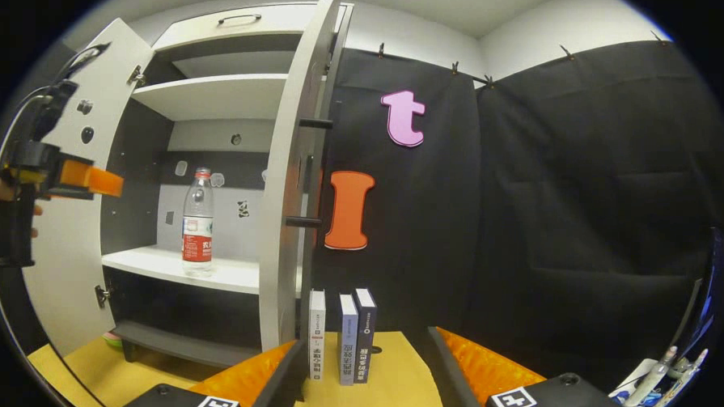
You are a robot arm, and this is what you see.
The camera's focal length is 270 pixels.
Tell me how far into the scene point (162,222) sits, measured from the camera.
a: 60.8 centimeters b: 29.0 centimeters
a
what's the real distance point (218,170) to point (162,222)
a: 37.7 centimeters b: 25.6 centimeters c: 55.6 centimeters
b
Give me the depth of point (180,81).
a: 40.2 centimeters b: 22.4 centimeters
a
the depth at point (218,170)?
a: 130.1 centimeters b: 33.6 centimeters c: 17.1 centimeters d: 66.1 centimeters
d
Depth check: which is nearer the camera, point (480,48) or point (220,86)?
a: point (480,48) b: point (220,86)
b
